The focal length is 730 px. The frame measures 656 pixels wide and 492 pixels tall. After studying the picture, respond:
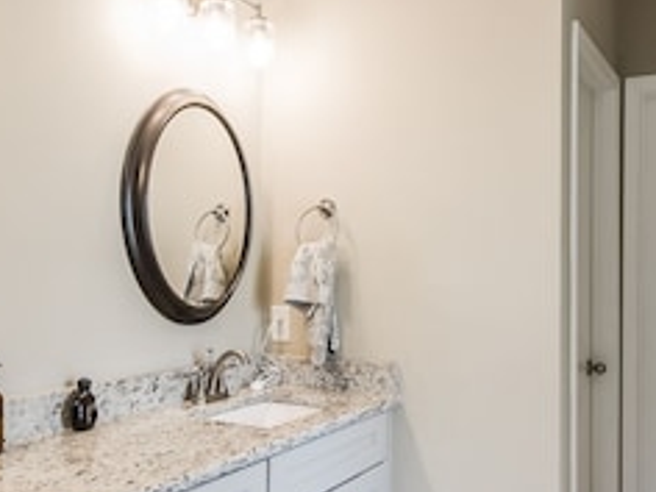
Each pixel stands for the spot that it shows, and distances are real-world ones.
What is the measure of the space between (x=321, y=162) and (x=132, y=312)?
86cm

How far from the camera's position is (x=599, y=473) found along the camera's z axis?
2.95m

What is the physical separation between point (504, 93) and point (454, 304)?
0.68m

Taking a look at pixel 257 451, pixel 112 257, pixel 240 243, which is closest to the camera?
pixel 257 451

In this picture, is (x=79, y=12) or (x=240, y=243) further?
(x=240, y=243)

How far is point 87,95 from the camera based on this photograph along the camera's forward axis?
2077 mm

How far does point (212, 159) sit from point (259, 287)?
52 cm

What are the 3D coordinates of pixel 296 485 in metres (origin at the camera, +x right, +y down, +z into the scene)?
(-0.08, 0.64, 1.91)

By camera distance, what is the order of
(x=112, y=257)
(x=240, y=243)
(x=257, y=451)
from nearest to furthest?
1. (x=257, y=451)
2. (x=112, y=257)
3. (x=240, y=243)

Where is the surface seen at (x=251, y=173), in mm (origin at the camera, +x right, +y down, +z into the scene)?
(-271, -256, 2690)

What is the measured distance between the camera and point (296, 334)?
102 inches

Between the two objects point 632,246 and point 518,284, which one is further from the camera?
point 632,246

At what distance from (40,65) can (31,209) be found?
378 millimetres

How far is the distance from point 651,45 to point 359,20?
134 centimetres

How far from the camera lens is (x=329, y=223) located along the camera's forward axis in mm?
2584

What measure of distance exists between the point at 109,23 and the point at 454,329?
54.5 inches

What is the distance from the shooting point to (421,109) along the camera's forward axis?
2409 mm

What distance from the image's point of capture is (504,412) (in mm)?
2233

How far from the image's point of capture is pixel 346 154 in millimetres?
2556

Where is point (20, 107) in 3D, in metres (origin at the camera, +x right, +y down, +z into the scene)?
(-0.77, -0.35, 1.90)

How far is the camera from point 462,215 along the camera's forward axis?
7.64 ft

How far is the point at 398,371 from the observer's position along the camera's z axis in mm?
2430

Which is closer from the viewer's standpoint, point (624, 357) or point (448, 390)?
point (448, 390)
